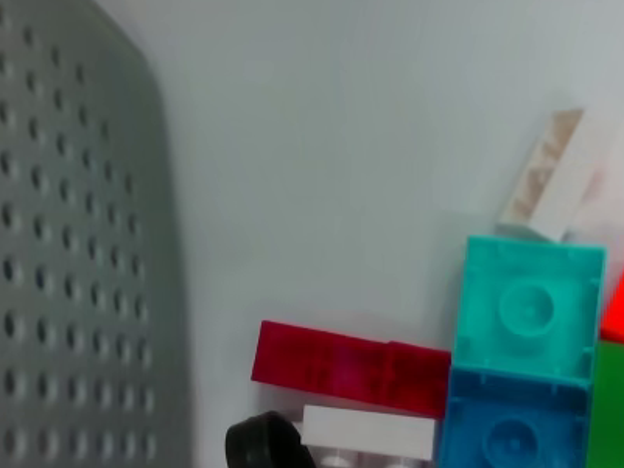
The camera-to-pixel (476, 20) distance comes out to 24.9 centimetres.
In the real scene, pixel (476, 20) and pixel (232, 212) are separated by 8.2 centimetres, point to point.
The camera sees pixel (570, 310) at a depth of 22.2 centimetres.
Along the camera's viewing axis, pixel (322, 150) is 25.3 centimetres out.
